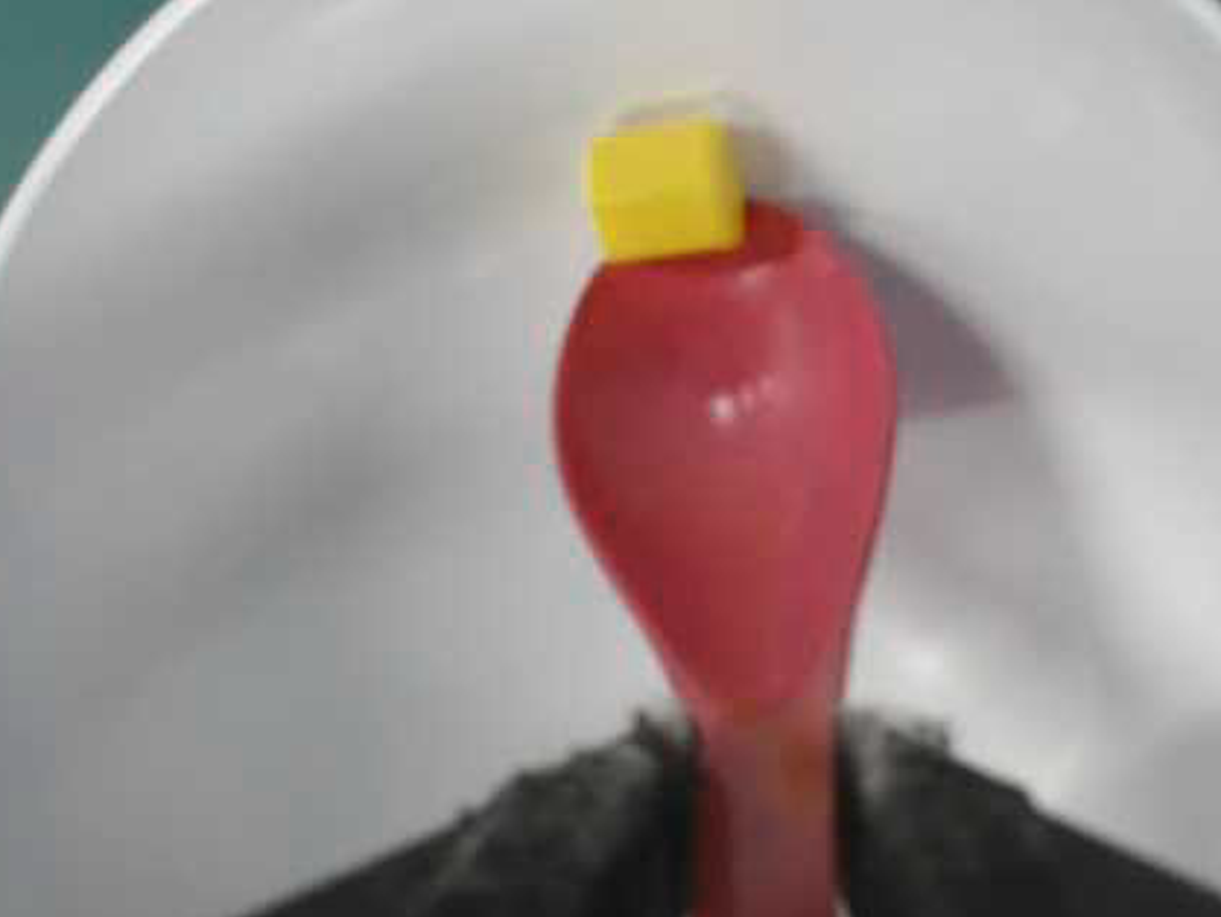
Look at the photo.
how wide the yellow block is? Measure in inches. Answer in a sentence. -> The yellow block is approximately 0.6 inches in width.
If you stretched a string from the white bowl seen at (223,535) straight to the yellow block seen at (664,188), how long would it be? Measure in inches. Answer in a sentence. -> The distance of the white bowl from the yellow block is about 2.4 inches.
